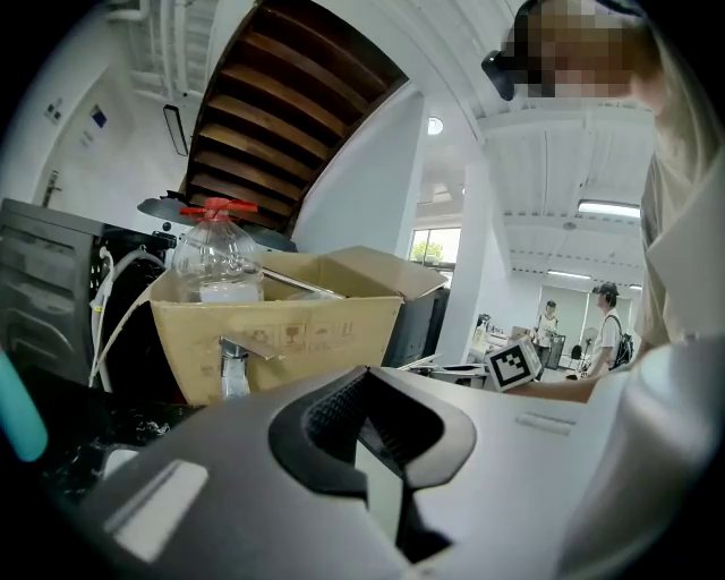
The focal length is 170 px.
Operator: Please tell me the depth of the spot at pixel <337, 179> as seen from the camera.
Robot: about 145 centimeters
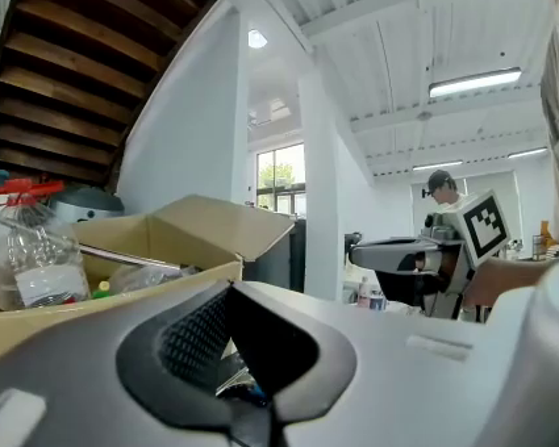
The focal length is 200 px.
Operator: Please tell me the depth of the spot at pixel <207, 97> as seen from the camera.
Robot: about 93 centimeters
